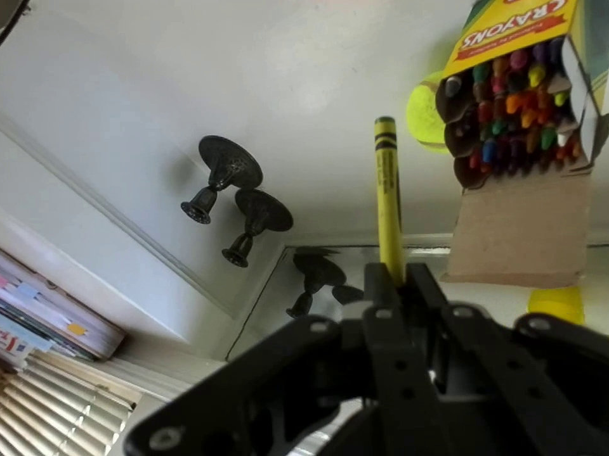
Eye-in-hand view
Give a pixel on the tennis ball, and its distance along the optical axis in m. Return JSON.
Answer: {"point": [426, 114], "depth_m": 0.339}
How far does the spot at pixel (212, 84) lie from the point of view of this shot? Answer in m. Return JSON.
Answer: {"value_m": 0.503}
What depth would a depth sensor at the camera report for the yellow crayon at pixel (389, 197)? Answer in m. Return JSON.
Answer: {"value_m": 0.172}
